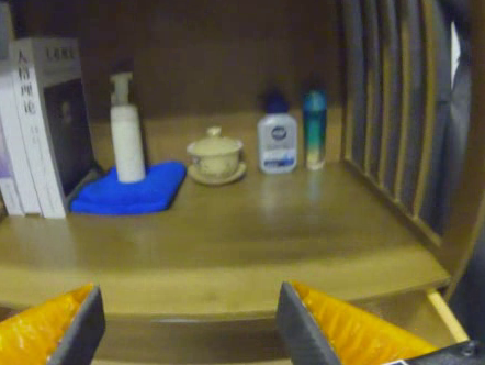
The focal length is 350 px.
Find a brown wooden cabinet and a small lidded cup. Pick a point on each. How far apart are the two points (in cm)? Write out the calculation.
Brown wooden cabinet: at (187, 79), depth: about 53.6 cm
Small lidded cup: at (215, 154), depth: about 49.7 cm
Offset in the image plane: about 13.8 cm
Depth offset = 53.6 - 49.7 = 3.9 cm
Total distance = sqrt(offset in the image plane^2 + depth offset^2) = sqrt(13.8^2 + 3.9^2) = 14.3 cm
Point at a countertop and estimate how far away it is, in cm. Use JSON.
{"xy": [198, 244], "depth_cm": 36.3}
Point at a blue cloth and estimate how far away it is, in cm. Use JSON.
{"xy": [131, 191], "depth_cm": 47.3}
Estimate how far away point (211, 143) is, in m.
0.51
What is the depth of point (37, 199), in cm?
44.2
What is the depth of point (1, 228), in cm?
41.5
